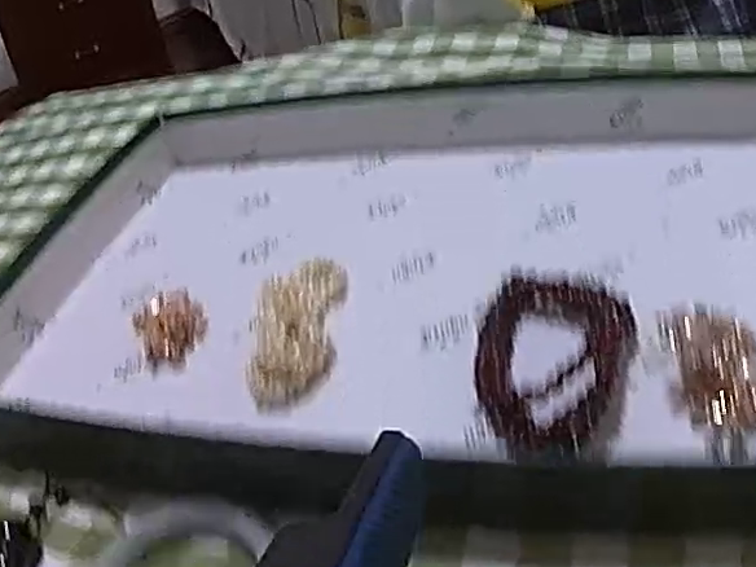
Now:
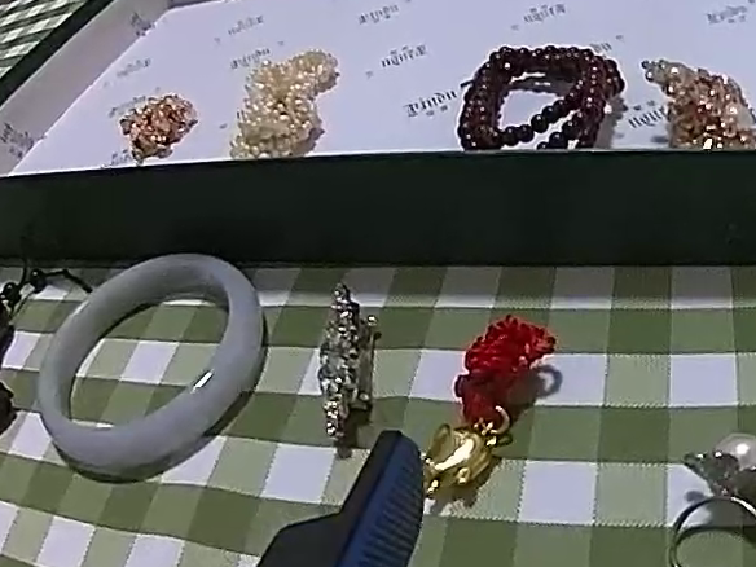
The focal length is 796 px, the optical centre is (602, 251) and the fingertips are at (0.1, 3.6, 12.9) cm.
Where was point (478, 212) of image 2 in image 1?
[497, 487]
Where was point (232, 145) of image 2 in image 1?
[247, 374]
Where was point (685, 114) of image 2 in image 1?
[698, 382]
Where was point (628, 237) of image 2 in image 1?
[642, 507]
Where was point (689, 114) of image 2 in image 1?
[701, 382]
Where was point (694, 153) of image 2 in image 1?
[707, 439]
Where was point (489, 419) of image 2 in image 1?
out of view
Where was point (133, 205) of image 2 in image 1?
[156, 453]
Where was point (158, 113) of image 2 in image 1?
[170, 319]
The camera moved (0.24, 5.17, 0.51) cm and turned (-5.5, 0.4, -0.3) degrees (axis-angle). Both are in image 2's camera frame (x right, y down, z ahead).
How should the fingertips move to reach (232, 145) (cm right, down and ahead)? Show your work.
Same point in image 1: (247, 374)
Lens distortion: too large to triangulate
Estimated depth ≈ 24.4 cm
Right of the camera ≈ -12.4 cm
Down from the camera ≈ -3.6 cm
From the fingertips = (right, down, depth) − fingertips = (-12.4, -3.6, 24.4) − (0.1, 3.6, 12.9) = (-12.5, -7.2, 11.5) cm
Between the fingers? no
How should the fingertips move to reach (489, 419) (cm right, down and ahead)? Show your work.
Same point in image 1: out of view, so can't triangulate
Estimated depth ≈ 16.1 cm
Right of the camera = (x − centre x) × depth ÷ focal length = (489 − 602) × 16.1 ÷ 796 = -2.3 cm
Down from the camera = (y − centre y) × depth ÷ focal length = (419 − 251) × 16.1 ÷ 796 = 3.4 cm
From the fingertips = (right, down, depth) − fingertips = (-2.3, 3.4, 16.1) − (0.1, 3.6, 12.9) = (-2.4, -0.2, 3.2) cm
Between the fingers? no
